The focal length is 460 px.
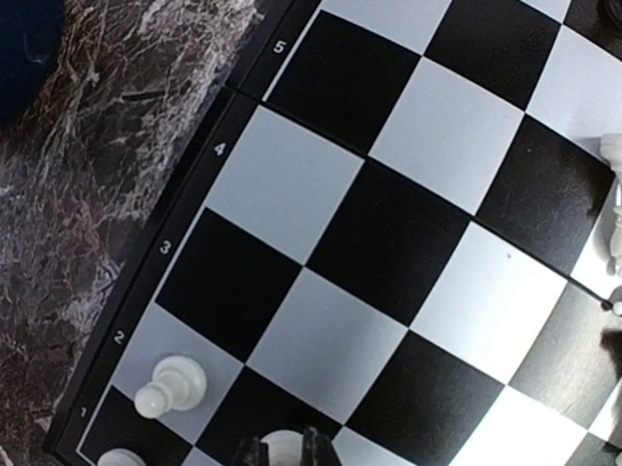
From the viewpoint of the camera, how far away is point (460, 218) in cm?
11.2

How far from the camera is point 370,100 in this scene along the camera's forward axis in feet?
0.38

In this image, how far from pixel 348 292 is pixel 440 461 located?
54 mm

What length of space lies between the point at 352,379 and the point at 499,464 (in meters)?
0.05

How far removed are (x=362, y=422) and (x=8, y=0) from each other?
168 millimetres

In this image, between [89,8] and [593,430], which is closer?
[593,430]

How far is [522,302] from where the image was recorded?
10.9 centimetres

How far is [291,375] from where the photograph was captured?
0.386 feet

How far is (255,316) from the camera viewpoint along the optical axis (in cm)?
11.9

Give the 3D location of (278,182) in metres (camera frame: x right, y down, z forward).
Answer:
(-0.009, -0.013, 0.119)

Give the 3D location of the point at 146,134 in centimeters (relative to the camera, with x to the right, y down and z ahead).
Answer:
(-5.4, -3.3, 14.3)

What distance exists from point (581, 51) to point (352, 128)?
7.1cm

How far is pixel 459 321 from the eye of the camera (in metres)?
0.11

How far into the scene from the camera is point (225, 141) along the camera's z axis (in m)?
0.12

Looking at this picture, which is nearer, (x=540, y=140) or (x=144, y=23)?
(x=540, y=140)

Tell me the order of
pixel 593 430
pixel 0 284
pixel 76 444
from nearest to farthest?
1. pixel 593 430
2. pixel 76 444
3. pixel 0 284

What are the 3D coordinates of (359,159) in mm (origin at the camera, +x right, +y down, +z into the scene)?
(13, -19, 116)

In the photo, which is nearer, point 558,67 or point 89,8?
point 558,67

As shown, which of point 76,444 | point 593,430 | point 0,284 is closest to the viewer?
point 593,430

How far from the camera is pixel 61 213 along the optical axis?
0.15 metres

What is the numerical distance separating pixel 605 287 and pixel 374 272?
0.212 ft

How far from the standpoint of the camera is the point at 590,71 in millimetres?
107
